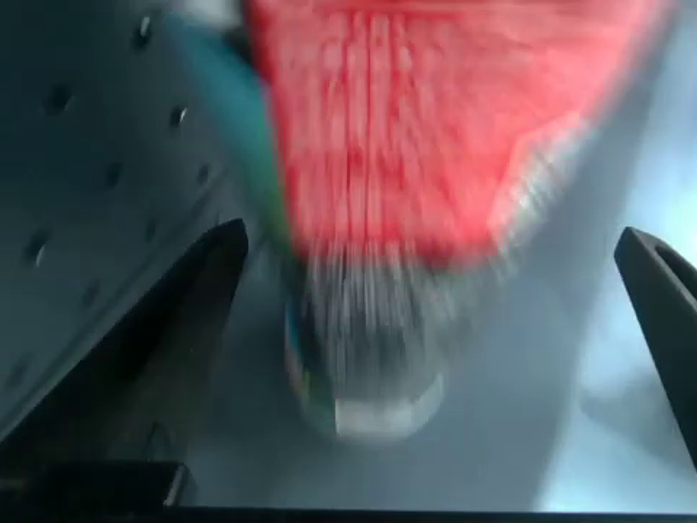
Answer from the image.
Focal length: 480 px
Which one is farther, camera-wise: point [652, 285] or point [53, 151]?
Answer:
point [53, 151]
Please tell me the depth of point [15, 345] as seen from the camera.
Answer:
roughly 13.1 centimetres
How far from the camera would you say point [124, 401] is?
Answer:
roughly 7.5 centimetres
